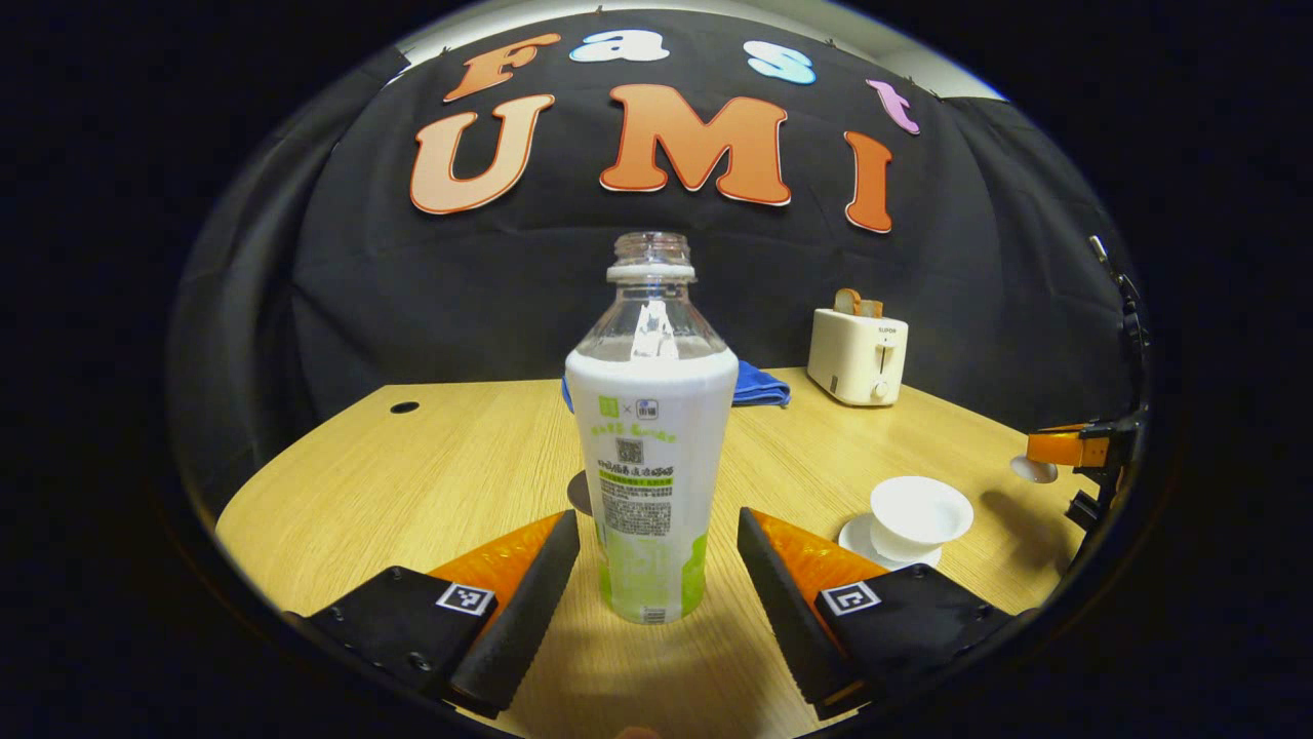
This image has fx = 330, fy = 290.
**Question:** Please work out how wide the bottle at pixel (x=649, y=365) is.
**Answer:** 2.0 in.

